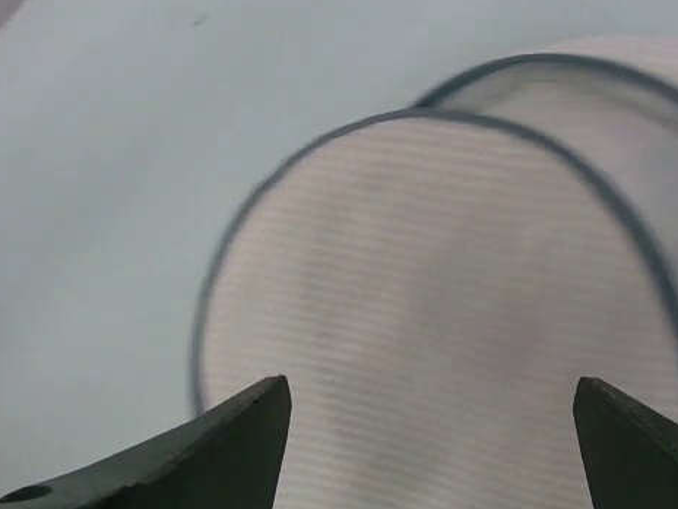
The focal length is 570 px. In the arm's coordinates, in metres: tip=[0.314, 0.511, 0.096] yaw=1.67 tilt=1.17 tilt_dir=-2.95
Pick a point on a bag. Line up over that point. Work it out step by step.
Bag: at (428, 338)
Spot straight below the gripper: (442, 400)
Offset right in the image ≈ -0.003 m
Offset up in the image ≈ 0.018 m
Image right, in the arm's axes = (cos(yaw), sin(yaw)) = (cos(1.67), sin(1.67)) = (-0.099, 0.995)
Image up, in the arm's axes = (-sin(yaw), cos(yaw)) = (-0.995, -0.099)
Move = offset right × image right + offset up × image up = -0.003 × (-0.099, 0.995) + 0.018 × (-0.995, -0.099) = (-0.018, -0.005) m
Target = tip + move = (0.314, 0.511) + (-0.018, -0.005) = (0.296, 0.506) m
Distance to move = √((-0.018)² + (-0.005)²) = 0.019 m
Lined up already (within 0.02 m)? 0.019 < 0.02, so yes
